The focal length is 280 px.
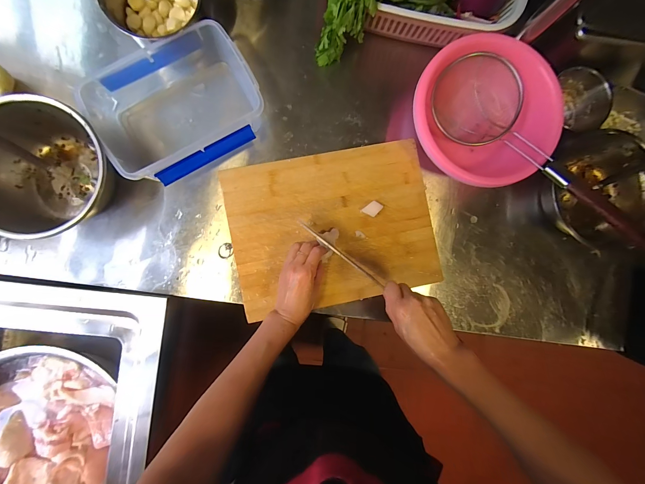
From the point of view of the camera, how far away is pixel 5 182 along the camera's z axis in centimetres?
46.0

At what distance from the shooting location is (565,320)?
1.857 ft

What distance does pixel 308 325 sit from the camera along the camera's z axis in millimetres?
1338

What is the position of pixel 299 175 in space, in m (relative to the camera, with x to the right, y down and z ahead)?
(-0.043, -0.122, 0.514)

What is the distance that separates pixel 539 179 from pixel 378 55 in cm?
42.0

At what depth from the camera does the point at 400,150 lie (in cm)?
53.5

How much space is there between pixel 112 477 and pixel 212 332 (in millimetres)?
696

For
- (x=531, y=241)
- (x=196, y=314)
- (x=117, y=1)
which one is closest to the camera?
(x=117, y=1)

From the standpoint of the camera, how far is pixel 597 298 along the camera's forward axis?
575 mm

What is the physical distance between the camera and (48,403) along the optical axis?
586 mm

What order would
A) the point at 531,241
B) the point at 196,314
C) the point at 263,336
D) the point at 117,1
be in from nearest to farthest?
1. the point at 263,336
2. the point at 117,1
3. the point at 531,241
4. the point at 196,314

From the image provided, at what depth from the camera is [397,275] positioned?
52.2 centimetres

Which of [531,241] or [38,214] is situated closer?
[38,214]

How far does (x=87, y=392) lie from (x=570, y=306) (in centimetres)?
101.6

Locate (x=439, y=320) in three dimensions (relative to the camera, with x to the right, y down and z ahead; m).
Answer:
(0.160, 0.107, 0.384)

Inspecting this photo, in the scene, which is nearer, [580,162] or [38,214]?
[38,214]

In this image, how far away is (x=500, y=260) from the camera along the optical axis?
0.57m

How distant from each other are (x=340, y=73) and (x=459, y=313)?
1.780 ft

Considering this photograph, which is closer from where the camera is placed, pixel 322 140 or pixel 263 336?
pixel 263 336

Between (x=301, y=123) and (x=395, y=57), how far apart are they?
0.25 m

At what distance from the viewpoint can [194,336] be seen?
3.659 ft

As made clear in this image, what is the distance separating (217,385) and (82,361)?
1.483 ft

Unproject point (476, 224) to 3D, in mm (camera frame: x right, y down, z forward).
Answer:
(309, -35, 563)
